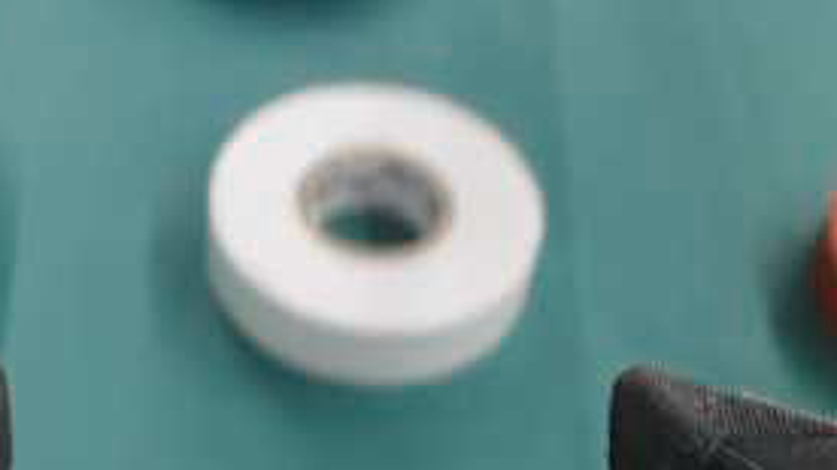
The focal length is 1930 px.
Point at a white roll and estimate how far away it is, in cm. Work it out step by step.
Location: (377, 213)
Endpoints: (210, 233), (541, 233)
Size in the image = 541 - 210 = 331 px
Physical size ≈ 7.4 cm
Distance from the camera = focal length * physical size / size in the image = 1930 * 7.4 / 331 = 43.1 cm
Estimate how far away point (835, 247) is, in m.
0.440
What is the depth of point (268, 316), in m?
0.420
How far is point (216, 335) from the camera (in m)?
0.428
